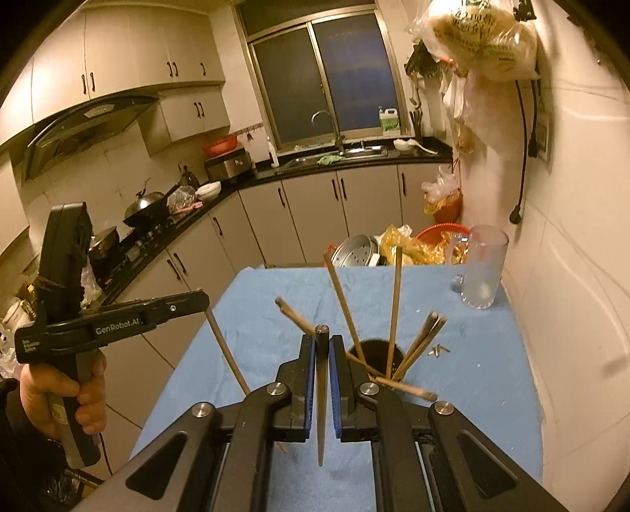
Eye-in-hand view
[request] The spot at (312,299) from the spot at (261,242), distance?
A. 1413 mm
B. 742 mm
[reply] A
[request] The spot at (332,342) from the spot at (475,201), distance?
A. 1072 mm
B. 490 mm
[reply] A
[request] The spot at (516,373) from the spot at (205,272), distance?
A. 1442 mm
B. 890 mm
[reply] A
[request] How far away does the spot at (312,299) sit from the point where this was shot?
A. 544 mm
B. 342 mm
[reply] A
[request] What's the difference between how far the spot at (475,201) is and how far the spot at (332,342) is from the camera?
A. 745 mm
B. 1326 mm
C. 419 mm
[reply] A
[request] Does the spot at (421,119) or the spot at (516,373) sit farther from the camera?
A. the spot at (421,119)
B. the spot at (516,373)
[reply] A
